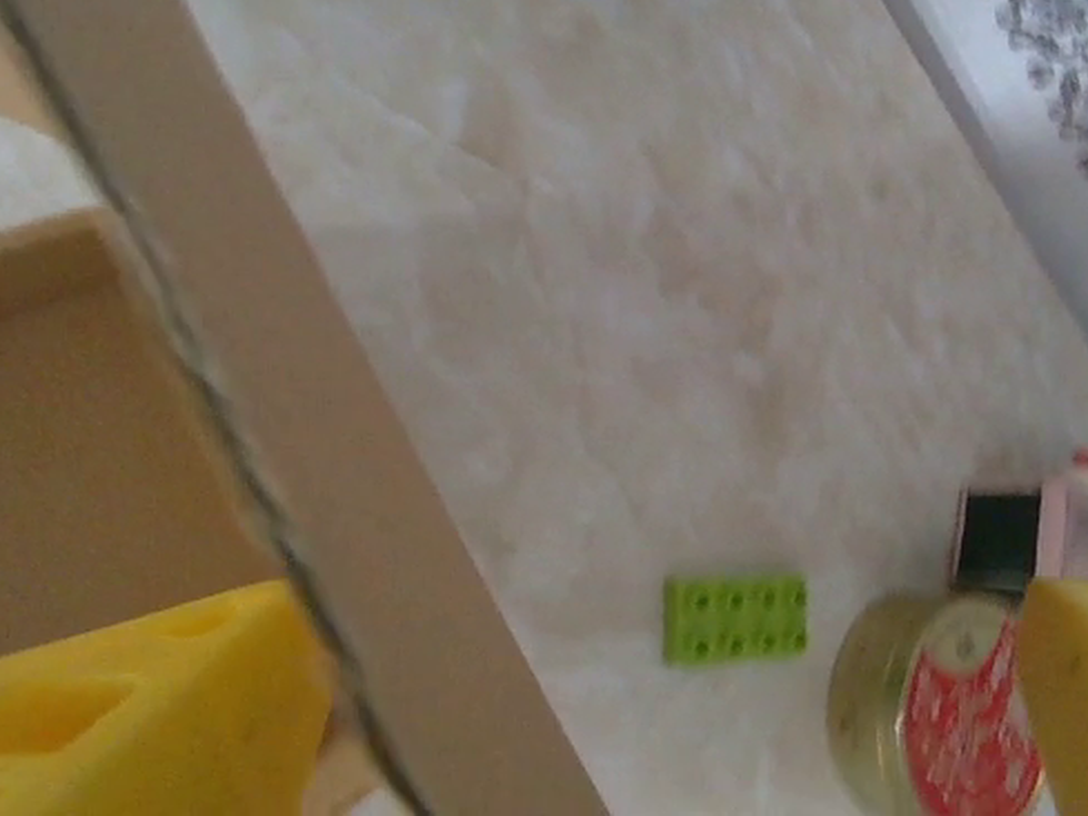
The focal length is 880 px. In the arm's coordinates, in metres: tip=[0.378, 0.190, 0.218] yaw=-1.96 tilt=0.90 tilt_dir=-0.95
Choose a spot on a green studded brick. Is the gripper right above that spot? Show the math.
Green studded brick: pixel (719, 621)
Where the gripper would land: (291, 569)
Gap right in the image: about 0.153 m
Gap up in the image: about -0.023 m
Image right, in the arm's axes = (cos(yaw), sin(yaw)) = (cos(-1.96), sin(-1.96)) = (-0.379, -0.925)
Image up, in the arm's axes = (-sin(yaw), cos(yaw)) = (0.925, -0.379)
Move = gap right * image right + gap up * image up = 0.153 * (-0.379, -0.925) + (-0.023) * (0.925, -0.379) = (-0.079, -0.133) m
Goal = tip + move = (0.378, 0.190) + (-0.079, -0.133) = (0.299, 0.057) m
Distance to move = sqrt((-0.079)^2 + (-0.133)^2) = 0.155 m
Lined up (within 0.02 m)? 0.155 >= 0.02, so no
